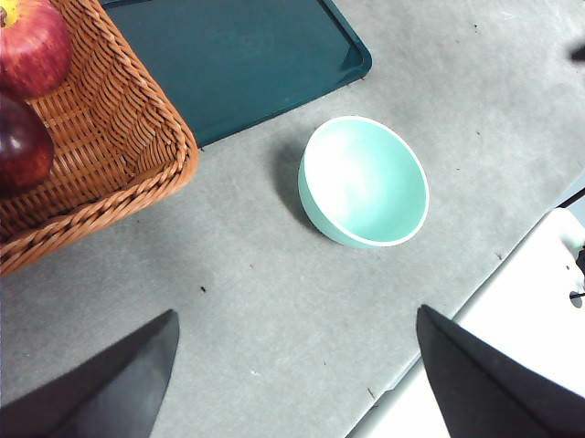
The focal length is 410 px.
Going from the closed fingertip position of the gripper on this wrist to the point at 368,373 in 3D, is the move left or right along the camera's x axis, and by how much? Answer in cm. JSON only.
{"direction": "right", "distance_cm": 5.6}

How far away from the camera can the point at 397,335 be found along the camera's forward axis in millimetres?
369

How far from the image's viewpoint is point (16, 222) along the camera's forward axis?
0.906ft

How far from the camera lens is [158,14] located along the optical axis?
0.387 metres

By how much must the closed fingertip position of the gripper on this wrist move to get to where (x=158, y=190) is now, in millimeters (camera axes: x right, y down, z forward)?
(-91, -48, 143)

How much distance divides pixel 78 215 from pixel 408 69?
0.416 m

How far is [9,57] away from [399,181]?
30.6 cm

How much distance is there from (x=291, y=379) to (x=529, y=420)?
10.52 inches

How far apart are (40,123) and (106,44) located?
3.08 inches

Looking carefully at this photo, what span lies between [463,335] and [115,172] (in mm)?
286

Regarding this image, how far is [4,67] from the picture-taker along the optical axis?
0.254 metres

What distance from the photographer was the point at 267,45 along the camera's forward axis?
428 millimetres

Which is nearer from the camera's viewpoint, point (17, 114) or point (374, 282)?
point (17, 114)

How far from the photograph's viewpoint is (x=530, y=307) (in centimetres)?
44.0

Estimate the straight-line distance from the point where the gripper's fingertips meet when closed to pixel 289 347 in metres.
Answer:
0.216

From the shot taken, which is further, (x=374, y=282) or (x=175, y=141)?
(x=374, y=282)

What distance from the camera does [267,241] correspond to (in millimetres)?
352

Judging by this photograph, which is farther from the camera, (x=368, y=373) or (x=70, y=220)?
(x=368, y=373)

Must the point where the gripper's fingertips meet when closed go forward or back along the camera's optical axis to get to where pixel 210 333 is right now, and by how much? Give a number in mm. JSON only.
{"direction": "forward", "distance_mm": 184}

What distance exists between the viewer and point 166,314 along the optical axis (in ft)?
0.381

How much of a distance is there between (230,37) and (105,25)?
14.3 centimetres

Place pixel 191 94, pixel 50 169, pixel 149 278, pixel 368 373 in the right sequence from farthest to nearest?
pixel 191 94
pixel 368 373
pixel 149 278
pixel 50 169

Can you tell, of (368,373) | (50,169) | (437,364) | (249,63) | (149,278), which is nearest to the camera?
(437,364)

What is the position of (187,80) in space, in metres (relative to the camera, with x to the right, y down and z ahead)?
(-0.100, -0.125, 0.374)

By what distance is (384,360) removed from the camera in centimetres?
35.5

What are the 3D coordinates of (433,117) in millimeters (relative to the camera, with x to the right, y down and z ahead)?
(160, -122, 496)

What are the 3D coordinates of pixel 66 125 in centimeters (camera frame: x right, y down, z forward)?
(-17.4, -7.0, 31.1)
